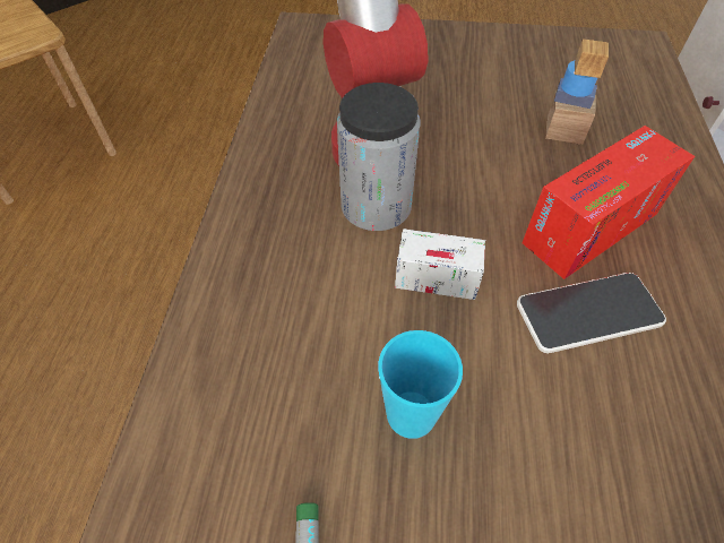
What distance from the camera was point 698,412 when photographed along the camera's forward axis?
504 mm

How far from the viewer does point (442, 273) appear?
1.812ft

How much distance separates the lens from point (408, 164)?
0.567m

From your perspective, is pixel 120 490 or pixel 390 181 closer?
pixel 120 490

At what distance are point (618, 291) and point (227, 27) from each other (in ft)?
7.929

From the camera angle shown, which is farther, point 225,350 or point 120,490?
point 225,350

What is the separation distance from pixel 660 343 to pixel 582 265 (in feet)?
0.374

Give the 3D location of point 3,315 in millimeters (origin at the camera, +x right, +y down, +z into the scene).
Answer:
(-1056, 128, 1552)

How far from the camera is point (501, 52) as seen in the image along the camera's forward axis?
2.843 feet

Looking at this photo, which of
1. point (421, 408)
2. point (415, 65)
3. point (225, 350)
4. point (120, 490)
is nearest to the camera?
point (421, 408)

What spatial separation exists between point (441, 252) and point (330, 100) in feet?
1.192

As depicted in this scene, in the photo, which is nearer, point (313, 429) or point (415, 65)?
point (313, 429)

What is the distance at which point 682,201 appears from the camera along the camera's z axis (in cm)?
66.7

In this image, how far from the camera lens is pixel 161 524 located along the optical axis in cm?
44.9

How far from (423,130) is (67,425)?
119.9cm

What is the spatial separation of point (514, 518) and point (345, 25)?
509 millimetres

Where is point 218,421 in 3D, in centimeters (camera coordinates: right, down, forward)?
(-13.6, 14.3, 50.1)

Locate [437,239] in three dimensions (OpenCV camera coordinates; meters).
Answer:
(0.081, -0.035, 0.564)

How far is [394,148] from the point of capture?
1.752 feet

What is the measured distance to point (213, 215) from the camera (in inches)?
25.86

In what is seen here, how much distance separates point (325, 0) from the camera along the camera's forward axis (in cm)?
262.9

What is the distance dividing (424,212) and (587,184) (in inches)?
7.54

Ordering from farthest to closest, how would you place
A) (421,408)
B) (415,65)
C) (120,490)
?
(415,65) → (120,490) → (421,408)
